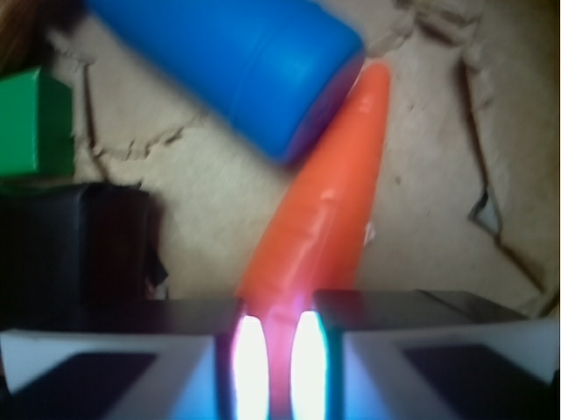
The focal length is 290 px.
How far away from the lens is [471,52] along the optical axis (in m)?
0.082

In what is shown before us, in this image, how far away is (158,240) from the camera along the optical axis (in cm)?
9.5

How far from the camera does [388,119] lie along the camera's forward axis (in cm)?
8.9

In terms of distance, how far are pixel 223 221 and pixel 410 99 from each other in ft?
0.230

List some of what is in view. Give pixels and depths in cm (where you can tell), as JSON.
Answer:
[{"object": "black box", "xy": [79, 245], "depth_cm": 6.4}, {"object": "carrot", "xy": [323, 210]}, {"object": "blue bottle", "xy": [237, 66], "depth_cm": 6.7}, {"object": "green block", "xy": [34, 122], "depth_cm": 7.8}]

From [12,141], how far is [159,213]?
4.8cm

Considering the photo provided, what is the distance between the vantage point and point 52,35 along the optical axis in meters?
0.092

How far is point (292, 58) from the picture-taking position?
63 mm

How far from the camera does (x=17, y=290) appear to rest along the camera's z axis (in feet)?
0.219

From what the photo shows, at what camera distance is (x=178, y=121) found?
9.3 cm

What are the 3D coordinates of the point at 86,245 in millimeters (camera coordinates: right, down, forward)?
(-41, 7, 65)

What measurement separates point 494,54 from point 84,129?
13.3 cm

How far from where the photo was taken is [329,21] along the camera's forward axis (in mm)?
65

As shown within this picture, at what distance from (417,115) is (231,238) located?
0.228 ft

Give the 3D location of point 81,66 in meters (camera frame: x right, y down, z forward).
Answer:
(-0.063, -0.050, 0.093)
